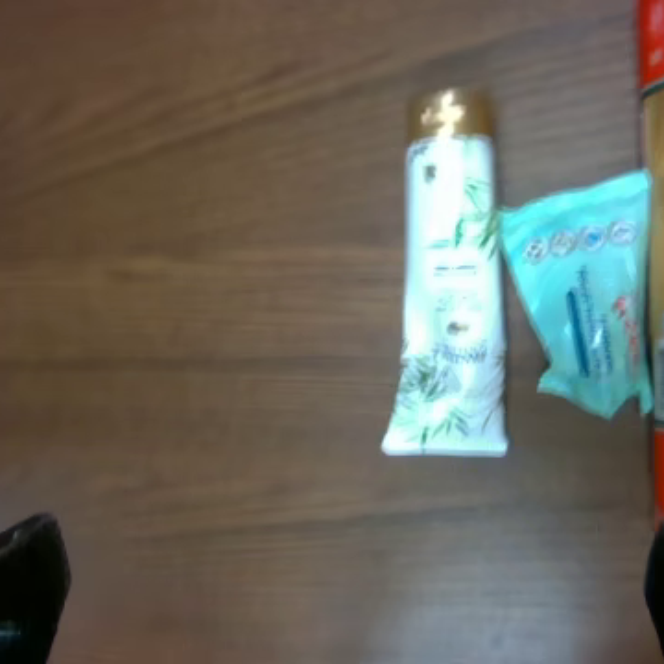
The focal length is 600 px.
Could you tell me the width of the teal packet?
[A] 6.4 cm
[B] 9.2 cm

[A] 6.4 cm

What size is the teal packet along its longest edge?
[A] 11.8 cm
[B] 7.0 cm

[A] 11.8 cm

